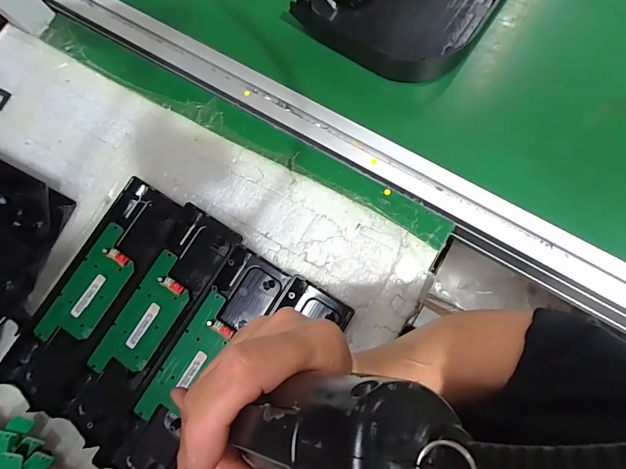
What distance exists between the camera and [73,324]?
1.276ft

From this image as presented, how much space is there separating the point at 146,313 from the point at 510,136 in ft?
1.46

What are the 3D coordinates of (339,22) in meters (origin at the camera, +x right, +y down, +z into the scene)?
(0.031, -0.246, 0.438)

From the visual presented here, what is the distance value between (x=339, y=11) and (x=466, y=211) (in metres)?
0.27

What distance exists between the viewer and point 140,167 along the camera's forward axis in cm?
42.6

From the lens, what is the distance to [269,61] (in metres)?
0.44

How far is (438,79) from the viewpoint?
447 millimetres

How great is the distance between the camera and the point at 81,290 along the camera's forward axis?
1.299 feet

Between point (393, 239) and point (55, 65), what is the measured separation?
0.46 meters

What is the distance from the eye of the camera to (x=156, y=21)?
477 mm

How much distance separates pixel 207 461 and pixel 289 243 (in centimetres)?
27.9

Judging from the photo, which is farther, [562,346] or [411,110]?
[411,110]

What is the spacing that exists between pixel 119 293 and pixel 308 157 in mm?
247

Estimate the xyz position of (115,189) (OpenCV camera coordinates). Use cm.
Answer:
(-22.1, -5.0, 42.3)

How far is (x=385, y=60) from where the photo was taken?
0.45m

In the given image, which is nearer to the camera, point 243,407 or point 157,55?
point 243,407

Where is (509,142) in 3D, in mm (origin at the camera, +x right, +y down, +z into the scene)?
(228, -107, 439)

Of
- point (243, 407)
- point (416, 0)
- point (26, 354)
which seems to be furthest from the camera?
point (416, 0)

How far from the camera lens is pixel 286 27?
1.435 ft

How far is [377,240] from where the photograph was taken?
38.4 centimetres

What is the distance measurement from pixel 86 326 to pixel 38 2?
0.41m

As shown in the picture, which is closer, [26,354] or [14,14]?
[26,354]

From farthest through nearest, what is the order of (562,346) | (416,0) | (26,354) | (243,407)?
(416,0), (26,354), (562,346), (243,407)
